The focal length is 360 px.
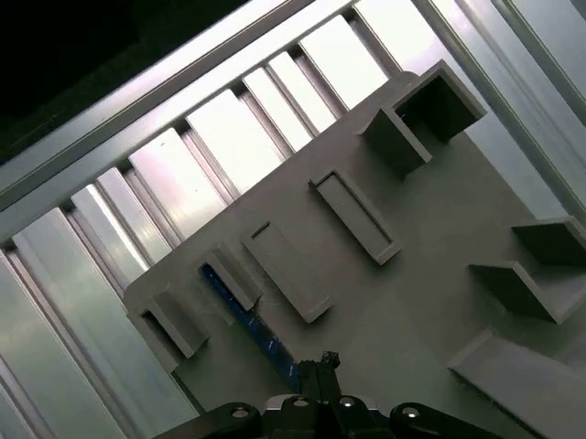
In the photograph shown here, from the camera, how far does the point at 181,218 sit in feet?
0.667

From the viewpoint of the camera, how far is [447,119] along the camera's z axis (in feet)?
0.605

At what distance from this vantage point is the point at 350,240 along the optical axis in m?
0.198

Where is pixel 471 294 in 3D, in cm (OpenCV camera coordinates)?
(9.8, 3.9, 19.8)

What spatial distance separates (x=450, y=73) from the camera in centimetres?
16.5

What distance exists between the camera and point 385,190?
0.656 ft

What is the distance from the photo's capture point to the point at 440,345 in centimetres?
19.7

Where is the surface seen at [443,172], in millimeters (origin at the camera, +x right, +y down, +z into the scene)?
(85, -29, 201)

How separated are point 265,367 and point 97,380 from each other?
0.309 ft

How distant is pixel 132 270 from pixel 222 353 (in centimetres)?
6.8

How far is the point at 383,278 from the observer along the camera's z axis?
19.8 cm

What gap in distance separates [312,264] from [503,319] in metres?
0.109

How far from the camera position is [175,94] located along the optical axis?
0.207 meters

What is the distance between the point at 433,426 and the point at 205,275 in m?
0.111

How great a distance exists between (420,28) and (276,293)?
17.5 centimetres

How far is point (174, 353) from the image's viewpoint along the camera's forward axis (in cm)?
17.4

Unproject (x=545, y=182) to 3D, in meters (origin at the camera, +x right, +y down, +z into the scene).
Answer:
(0.148, -0.025, 0.209)

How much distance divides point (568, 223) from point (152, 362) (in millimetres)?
220
